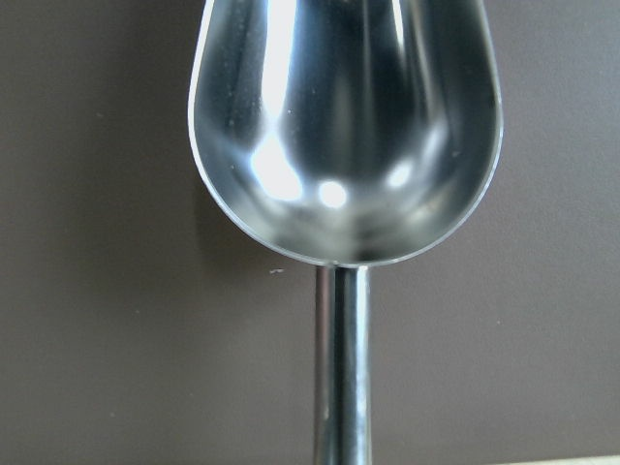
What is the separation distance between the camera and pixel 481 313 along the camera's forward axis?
0.645ft

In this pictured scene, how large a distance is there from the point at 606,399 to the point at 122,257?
8.85 inches

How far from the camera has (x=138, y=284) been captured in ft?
0.616

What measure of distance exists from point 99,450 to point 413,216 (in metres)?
0.170

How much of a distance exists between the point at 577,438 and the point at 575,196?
0.112 metres

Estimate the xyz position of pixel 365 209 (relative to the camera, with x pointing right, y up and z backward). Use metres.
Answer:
(0.017, 0.007, -0.138)

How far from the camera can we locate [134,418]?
0.194m

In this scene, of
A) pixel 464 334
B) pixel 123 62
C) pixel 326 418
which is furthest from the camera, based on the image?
pixel 464 334

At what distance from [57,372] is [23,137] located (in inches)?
3.89

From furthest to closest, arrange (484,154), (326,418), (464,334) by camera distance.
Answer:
(464,334)
(484,154)
(326,418)

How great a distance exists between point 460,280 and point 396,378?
5.2cm

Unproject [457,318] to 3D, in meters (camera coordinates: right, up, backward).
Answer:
(0.064, -0.038, -0.196)

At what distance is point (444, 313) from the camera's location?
0.642 ft

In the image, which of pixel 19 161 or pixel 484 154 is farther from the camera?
pixel 19 161

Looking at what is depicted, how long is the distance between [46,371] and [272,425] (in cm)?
10.0

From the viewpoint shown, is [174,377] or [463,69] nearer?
[463,69]

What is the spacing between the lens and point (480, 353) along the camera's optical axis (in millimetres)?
199

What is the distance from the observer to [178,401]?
0.194 m

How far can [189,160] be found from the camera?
7.21 inches

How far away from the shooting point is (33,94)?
17.7cm

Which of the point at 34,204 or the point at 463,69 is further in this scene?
the point at 34,204

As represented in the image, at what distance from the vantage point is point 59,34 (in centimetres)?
17.5

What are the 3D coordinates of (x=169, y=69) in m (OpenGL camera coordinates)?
(-0.057, 0.065, -0.179)
